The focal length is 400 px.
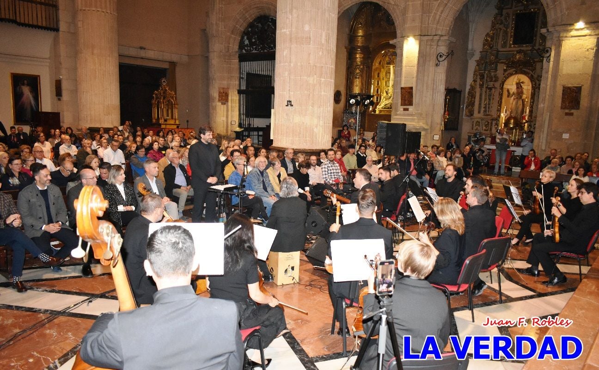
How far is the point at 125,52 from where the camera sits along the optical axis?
1869 centimetres

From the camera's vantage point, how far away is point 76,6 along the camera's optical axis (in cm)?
1504

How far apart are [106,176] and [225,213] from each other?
6.86 ft

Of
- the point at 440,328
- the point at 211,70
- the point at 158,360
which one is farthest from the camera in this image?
the point at 211,70

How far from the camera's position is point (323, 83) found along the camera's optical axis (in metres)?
8.95

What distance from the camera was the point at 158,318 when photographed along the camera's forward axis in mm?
1516

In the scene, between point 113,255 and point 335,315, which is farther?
point 335,315

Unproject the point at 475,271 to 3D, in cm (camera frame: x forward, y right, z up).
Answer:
(407, 178, -87)

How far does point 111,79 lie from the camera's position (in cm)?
1542

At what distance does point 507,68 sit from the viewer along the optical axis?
684 inches

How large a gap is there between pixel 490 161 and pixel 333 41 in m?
10.4

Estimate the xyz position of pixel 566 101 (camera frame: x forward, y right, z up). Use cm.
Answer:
(1247, 826, 256)

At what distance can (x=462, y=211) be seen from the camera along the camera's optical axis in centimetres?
578

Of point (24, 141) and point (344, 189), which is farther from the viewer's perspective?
point (24, 141)

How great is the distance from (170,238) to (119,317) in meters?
0.36

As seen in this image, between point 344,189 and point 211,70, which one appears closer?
point 344,189

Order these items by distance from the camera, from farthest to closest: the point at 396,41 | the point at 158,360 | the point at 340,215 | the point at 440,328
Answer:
1. the point at 396,41
2. the point at 340,215
3. the point at 440,328
4. the point at 158,360

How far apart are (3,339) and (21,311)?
581 mm

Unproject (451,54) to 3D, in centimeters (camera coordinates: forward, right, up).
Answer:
(1438, 541, 465)

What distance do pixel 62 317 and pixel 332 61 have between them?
7212mm

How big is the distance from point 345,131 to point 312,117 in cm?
784

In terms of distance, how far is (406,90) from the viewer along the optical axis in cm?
1471

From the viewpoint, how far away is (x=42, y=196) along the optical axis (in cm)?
518
